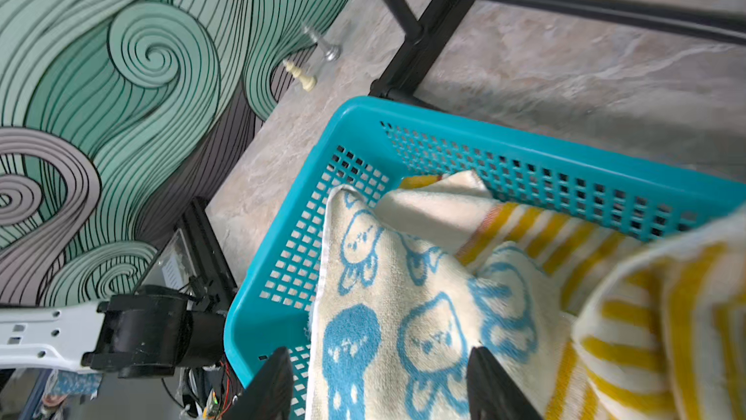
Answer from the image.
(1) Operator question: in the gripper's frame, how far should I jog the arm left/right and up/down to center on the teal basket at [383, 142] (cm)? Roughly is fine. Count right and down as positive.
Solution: 1, 4
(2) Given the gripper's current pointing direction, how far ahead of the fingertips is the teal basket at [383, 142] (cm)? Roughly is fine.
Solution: 28
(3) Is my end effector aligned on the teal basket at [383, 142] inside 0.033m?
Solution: nope
